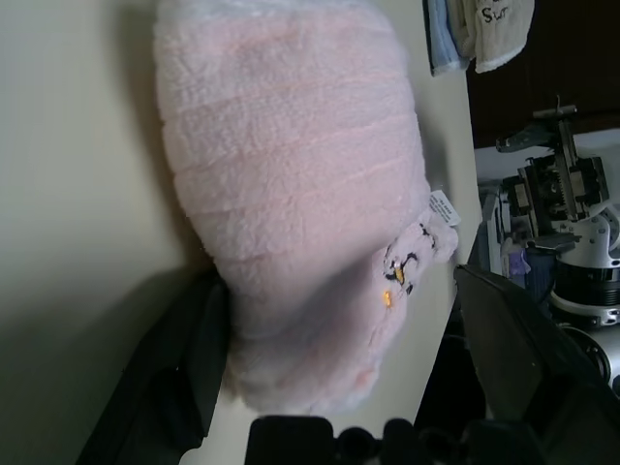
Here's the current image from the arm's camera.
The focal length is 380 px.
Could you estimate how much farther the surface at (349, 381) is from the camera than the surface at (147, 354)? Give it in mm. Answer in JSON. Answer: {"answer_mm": 39}
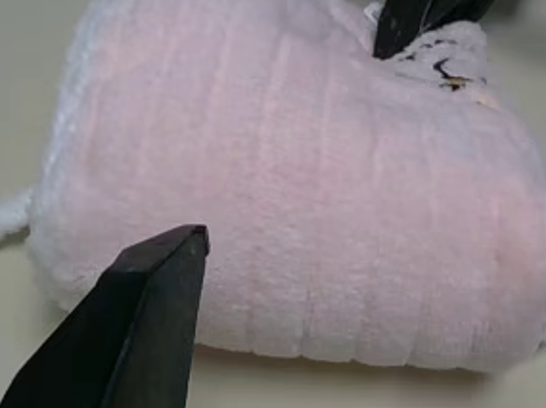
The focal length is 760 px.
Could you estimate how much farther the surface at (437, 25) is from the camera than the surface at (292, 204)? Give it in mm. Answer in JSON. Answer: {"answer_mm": 70}
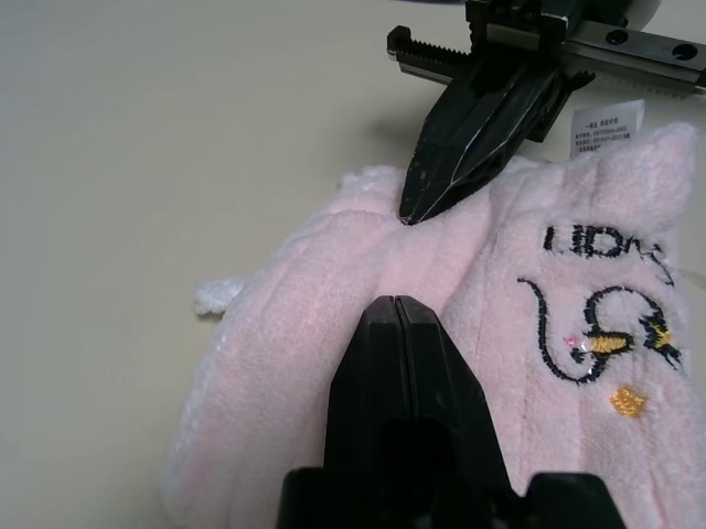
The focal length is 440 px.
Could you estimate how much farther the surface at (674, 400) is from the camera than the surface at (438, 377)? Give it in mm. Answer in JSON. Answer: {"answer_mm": 23}
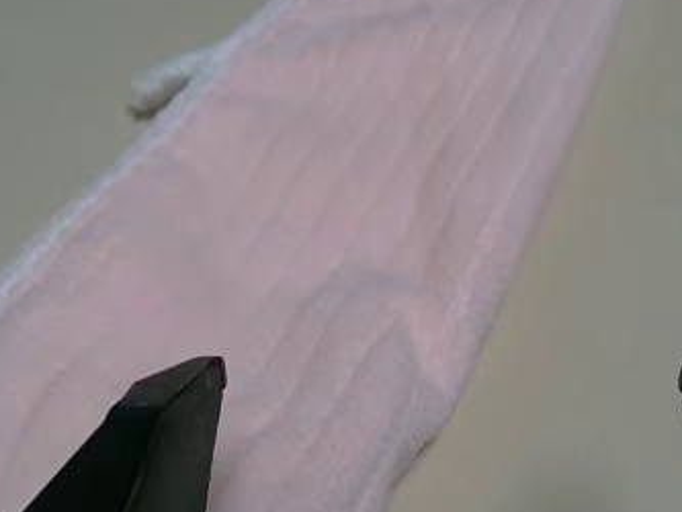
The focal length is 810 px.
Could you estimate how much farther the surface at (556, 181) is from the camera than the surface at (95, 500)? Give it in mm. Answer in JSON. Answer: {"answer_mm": 163}
